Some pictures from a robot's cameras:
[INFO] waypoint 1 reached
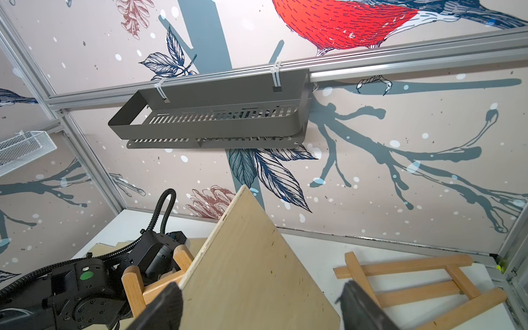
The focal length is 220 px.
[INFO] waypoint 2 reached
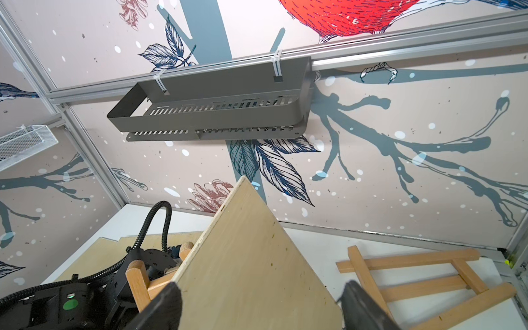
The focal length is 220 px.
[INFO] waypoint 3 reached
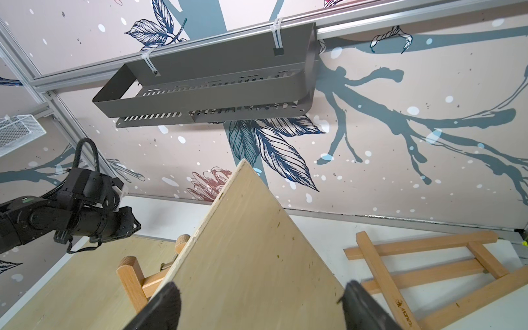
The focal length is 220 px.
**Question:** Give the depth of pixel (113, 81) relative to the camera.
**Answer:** 443 mm

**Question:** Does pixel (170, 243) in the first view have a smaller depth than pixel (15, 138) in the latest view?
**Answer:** yep

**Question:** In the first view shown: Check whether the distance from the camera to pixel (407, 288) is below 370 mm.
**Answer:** nope

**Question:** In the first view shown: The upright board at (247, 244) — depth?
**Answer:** 269 mm

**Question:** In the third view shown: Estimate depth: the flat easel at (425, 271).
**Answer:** 414 mm

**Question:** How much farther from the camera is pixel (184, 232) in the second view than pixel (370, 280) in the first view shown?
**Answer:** 201 mm

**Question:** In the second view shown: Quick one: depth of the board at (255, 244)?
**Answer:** 268 mm

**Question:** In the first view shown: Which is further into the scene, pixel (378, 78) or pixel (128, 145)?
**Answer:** pixel (128, 145)

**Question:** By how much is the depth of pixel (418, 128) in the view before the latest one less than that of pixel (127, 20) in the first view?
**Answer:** 74 mm

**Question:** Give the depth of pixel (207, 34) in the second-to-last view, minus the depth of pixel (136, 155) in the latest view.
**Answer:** -267 mm

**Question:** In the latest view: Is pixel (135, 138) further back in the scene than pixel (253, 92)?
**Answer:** yep

